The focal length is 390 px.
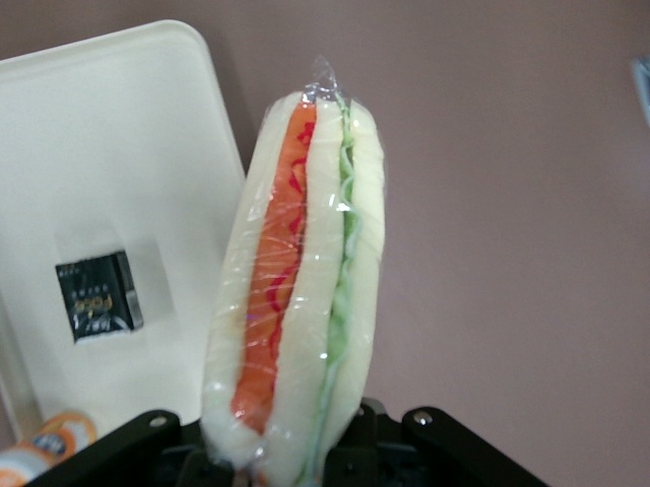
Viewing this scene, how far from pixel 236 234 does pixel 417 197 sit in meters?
0.30

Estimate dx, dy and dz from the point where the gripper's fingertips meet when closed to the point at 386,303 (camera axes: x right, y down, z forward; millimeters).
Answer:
(66, 6, 232)

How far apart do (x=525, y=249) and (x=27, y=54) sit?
0.51 m

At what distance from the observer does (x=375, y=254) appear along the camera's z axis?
0.375 feet

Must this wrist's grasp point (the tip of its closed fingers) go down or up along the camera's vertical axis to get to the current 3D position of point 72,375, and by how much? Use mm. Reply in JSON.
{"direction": "down", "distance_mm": 71}

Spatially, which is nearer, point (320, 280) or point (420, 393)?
point (320, 280)

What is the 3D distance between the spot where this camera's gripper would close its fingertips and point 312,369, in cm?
6.3

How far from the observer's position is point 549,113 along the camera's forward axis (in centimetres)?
39.2

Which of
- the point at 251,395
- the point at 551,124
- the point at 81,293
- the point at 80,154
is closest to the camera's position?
the point at 251,395

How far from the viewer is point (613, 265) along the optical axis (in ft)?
1.32

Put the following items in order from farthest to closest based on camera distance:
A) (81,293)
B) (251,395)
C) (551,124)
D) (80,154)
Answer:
1. (551,124)
2. (80,154)
3. (81,293)
4. (251,395)

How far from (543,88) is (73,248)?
483 millimetres

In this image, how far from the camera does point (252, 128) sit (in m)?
0.37

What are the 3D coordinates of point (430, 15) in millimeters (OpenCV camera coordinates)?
(99, -225, 381)

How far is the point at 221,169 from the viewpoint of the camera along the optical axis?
14.50 inches

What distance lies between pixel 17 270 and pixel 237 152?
0.753ft

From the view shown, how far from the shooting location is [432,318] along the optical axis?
391 mm

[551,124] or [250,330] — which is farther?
[551,124]

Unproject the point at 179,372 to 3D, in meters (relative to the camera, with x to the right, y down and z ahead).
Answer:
(-0.143, 0.123, 0.372)

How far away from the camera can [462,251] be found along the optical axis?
0.39 m

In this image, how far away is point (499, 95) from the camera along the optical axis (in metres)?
0.39

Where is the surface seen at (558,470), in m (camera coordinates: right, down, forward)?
(0.239, 0.237, 0.406)

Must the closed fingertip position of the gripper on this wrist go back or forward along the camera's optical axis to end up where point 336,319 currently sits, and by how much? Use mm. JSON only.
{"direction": "back", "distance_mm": 52}

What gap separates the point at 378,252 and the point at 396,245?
275mm

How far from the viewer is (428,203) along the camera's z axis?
38.7 cm

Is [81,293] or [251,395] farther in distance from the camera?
[81,293]

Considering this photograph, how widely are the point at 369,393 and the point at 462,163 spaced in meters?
0.25
